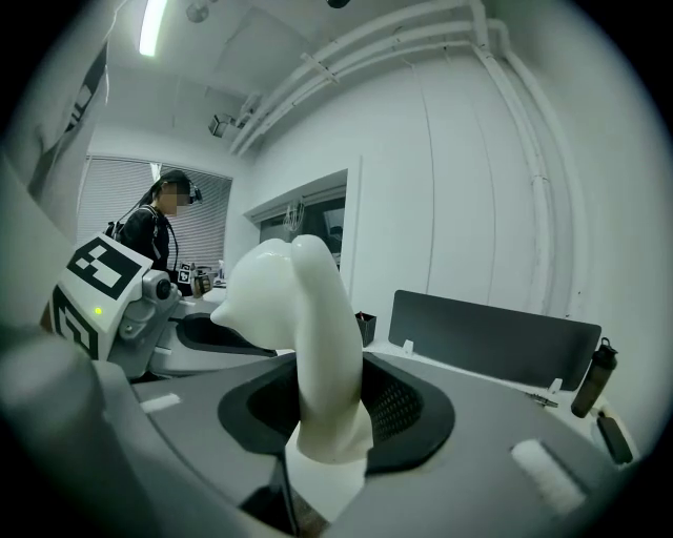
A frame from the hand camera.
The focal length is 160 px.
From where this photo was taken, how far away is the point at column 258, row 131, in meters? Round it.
~1.60 meters
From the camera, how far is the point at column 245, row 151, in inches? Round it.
~83 inches
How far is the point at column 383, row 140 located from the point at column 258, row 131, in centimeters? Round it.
~184 centimeters
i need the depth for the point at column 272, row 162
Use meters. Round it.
~1.77 meters
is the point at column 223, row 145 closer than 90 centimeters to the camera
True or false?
false
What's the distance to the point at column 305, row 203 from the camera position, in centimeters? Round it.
~157 centimeters
